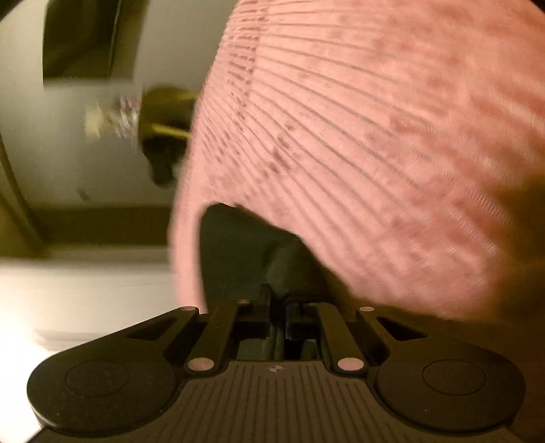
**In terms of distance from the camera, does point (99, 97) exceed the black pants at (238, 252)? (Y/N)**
Y.

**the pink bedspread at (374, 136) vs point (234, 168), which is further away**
Point (234, 168).

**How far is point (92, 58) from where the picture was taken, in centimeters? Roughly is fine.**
103 cm.

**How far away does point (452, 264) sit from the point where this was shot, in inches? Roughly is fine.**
3 in.

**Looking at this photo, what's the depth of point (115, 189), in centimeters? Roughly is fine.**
221 cm.

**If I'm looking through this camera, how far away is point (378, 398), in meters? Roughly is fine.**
0.04 m.

